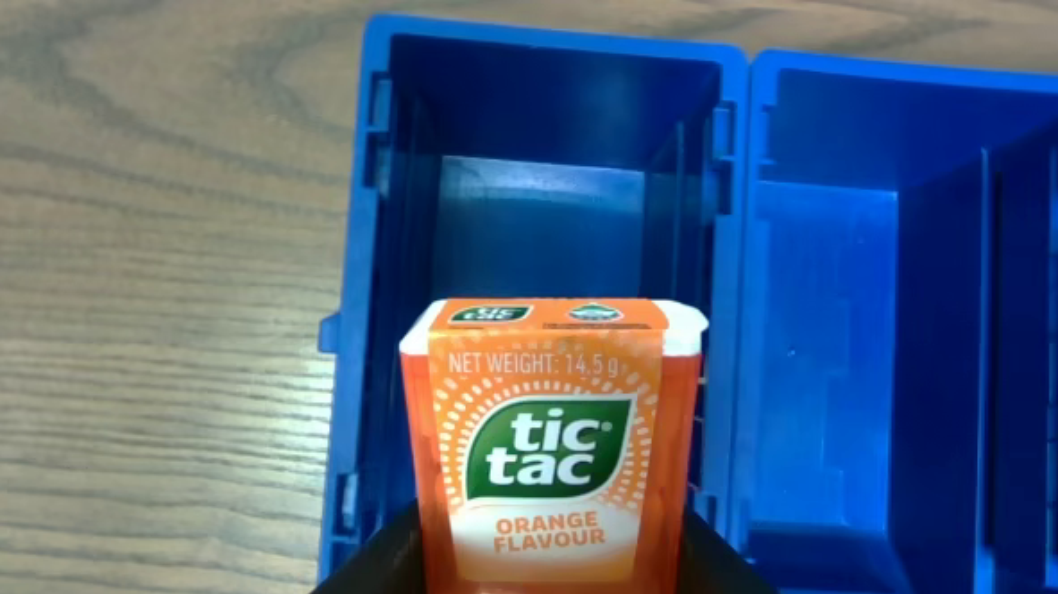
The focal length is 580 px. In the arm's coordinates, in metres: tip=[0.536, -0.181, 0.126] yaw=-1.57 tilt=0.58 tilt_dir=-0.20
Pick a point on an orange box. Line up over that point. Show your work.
Orange box: at (555, 467)
Spot straight below the gripper: (540, 538)
Offset right in the picture ≈ 0.000 m
Offset up in the picture ≈ 0.015 m
Picture right, in the arm's axes = (cos(yaw), sin(yaw)) = (cos(-1.57), sin(-1.57)) = (0.001, -1.000)
Picture up, in the arm's axes = (-sin(yaw), cos(yaw)) = (1.000, 0.001)
Move = offset right × picture right + offset up × picture up = 0.000 × (0.001, -1.000) + 0.015 × (1.000, 0.001) = (0.015, 0.000) m
New position = tip + move = (0.536, -0.181) + (0.015, 0.000) = (0.551, -0.181) m
Length of the move = √(0.015² + 0.000²) = 0.015 m
Lined up before moving (within 0.02 m)? 0.015 < 0.02, so yes
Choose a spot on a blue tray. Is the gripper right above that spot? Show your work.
Blue tray: at (731, 197)
Spot straight below the gripper: (540, 538)
Offset right in the picture ≈ 0.049 m
Offset up in the picture ≈ 0.072 m
Picture right, in the arm's axes = (cos(yaw), sin(yaw)) = (cos(-1.57), sin(-1.57)) = (0.001, -1.000)
Picture up, in the arm's axes = (-sin(yaw), cos(yaw)) = (1.000, 0.001)
Move = offset right × picture right + offset up × picture up = 0.049 × (0.001, -1.000) + 0.072 × (1.000, 0.001) = (0.072, -0.049) m
New position = tip + move = (0.536, -0.181) + (0.072, -0.049) = (0.608, -0.230) m
Length of the move = √(0.072² + (-0.049)²) = 0.087 m
Lined up (within 0.02 m)? 0.087 ≥ 0.02, so no
